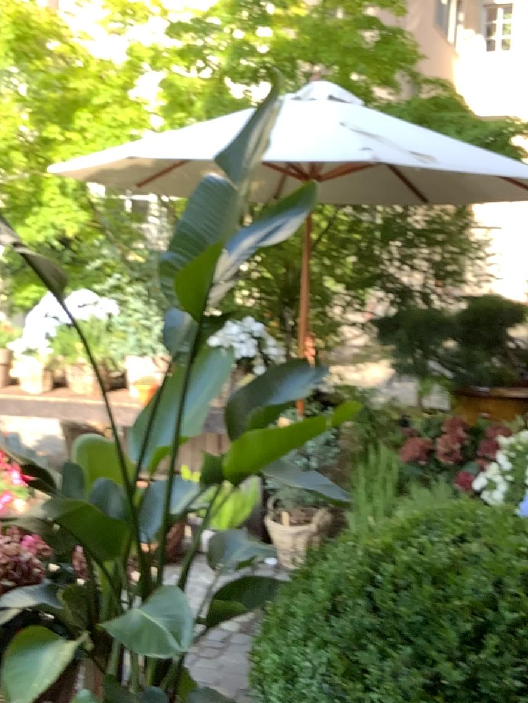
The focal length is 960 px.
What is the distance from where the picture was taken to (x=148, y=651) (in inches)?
86.7

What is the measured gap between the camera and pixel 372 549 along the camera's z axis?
6.37ft

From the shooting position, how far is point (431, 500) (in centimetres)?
220

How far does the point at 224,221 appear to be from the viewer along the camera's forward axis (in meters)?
2.41

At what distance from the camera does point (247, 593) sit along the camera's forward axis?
2.27 meters

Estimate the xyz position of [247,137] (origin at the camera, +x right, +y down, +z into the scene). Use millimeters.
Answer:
(-40, -513, 2283)

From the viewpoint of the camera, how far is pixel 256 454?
6.94 ft

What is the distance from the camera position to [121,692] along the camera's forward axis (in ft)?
7.42

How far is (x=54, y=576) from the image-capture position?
2439 millimetres

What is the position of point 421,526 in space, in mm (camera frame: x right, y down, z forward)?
(335, 372, 2042)

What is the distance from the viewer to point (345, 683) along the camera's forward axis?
1.77 meters

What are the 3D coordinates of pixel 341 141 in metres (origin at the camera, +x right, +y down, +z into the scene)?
(0.29, -0.80, 3.61)
